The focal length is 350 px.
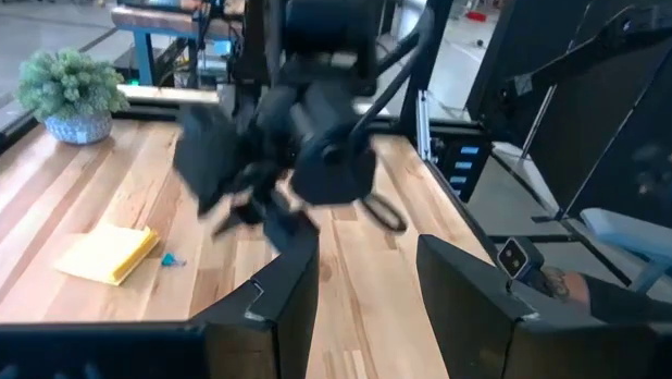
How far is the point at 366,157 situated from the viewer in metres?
0.241

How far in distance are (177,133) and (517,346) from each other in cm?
73.2

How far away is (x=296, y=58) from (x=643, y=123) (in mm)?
2254

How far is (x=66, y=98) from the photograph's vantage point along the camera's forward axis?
0.545m

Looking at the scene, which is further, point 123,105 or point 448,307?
point 123,105

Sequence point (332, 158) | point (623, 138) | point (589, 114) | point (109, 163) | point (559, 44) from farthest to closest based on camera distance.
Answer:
point (559, 44)
point (589, 114)
point (623, 138)
point (109, 163)
point (332, 158)

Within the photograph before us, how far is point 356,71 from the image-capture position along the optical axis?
267 mm

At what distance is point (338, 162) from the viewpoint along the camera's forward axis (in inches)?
9.27

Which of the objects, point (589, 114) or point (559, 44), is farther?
point (559, 44)

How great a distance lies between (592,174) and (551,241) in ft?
1.599

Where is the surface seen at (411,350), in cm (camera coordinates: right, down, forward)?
(8.2, 17.4, 37.7)

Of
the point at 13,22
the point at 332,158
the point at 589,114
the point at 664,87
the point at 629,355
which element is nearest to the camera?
the point at 629,355

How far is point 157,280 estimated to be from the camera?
40.4 centimetres

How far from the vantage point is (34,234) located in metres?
0.432

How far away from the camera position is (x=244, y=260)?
1.470 feet

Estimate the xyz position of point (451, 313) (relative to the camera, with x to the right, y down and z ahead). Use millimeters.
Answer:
(27, 29, 82)

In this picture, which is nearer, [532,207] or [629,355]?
[629,355]

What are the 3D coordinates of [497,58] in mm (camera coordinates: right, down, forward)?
(1287, -1044, 2770)

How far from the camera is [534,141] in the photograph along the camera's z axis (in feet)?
9.019

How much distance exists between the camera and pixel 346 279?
0.446 m

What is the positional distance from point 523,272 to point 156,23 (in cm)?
166.9

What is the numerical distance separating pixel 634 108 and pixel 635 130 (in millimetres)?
116

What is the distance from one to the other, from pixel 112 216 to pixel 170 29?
1342mm
